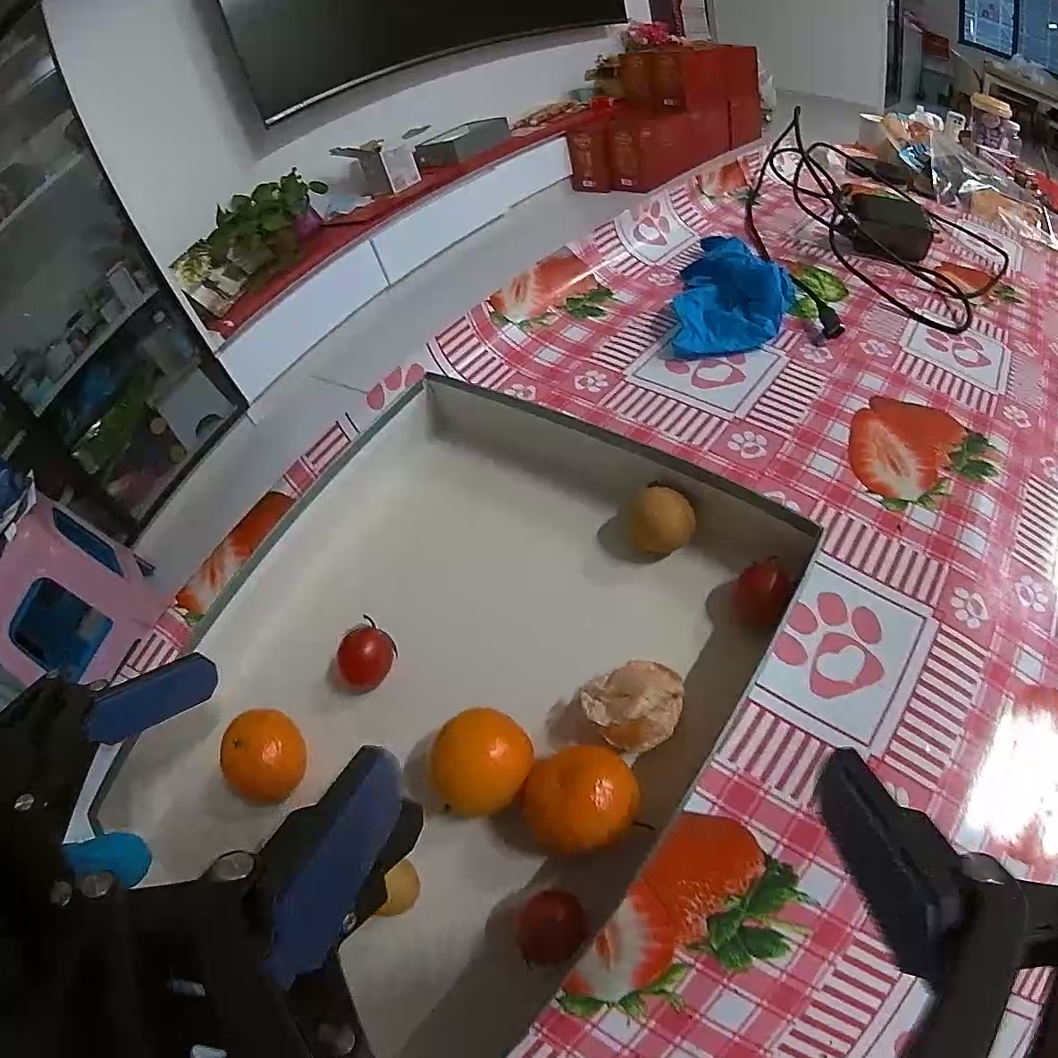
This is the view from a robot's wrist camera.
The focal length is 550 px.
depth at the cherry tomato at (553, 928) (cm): 14.6
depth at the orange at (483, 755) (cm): 16.2
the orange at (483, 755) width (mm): 31
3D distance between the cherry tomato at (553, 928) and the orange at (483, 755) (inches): 2.3
